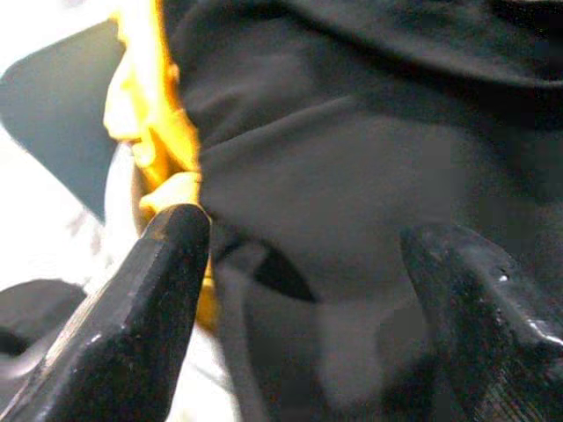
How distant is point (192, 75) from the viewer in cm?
17.0

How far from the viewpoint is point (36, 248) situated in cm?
83.5

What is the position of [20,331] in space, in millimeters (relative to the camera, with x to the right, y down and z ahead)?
(-519, 240, 697)

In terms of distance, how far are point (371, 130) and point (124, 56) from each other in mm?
188

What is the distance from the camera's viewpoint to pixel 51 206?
897 millimetres

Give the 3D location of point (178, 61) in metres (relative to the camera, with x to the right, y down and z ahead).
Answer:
(-0.051, -0.072, 0.172)

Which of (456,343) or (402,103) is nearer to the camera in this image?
(456,343)

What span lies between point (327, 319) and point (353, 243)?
0.03 meters

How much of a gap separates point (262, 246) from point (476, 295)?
0.263ft

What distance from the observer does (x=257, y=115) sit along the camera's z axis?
0.14m

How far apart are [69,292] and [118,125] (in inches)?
27.38

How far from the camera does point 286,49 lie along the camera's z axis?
139 mm

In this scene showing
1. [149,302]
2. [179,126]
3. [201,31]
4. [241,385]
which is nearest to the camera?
[149,302]

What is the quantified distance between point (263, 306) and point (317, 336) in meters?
0.02

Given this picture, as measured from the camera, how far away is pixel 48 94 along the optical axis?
227 millimetres

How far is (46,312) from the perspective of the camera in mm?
730

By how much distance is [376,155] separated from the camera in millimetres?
125

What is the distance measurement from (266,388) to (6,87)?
0.752ft

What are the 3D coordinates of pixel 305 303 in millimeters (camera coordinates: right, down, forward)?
(8, 34, 128)

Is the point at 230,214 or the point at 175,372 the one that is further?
the point at 230,214

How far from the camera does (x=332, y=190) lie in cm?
12.7

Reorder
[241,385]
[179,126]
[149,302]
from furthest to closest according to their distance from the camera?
[179,126] > [241,385] > [149,302]

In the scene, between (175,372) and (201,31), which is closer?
(175,372)
